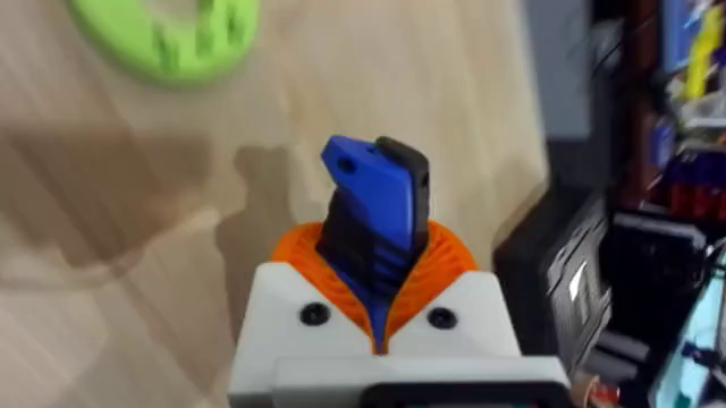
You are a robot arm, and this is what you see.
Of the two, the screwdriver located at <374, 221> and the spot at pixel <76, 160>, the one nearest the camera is the screwdriver located at <374, 221>.
